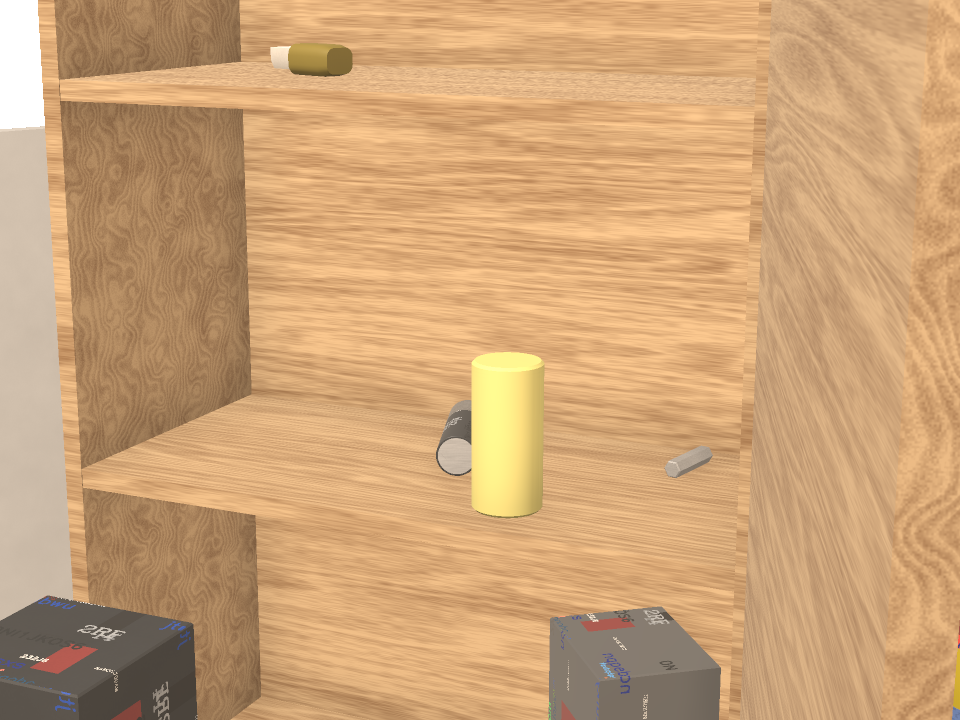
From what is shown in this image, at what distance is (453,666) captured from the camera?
95.9 cm

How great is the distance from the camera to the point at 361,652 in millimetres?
984

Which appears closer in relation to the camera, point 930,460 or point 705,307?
point 930,460

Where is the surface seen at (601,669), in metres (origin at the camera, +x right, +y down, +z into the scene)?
(0.059, 0.149, 0.787)

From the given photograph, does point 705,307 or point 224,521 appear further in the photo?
point 224,521

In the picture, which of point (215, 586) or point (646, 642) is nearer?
point (646, 642)

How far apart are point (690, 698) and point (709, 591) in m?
0.101

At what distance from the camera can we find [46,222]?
4.387 ft

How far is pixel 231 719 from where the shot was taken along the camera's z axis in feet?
3.253

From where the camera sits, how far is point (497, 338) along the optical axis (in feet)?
2.956

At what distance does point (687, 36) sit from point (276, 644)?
0.451 meters

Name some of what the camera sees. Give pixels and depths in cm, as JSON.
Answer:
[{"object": "battery", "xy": [456, 441], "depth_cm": 81.7}]

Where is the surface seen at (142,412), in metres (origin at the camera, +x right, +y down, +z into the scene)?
(-0.181, 0.028, 0.875)

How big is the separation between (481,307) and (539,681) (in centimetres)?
21.9

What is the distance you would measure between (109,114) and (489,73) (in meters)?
0.194

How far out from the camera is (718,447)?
86.1 cm

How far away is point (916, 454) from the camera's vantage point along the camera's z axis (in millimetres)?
316

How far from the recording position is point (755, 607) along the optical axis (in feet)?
2.105
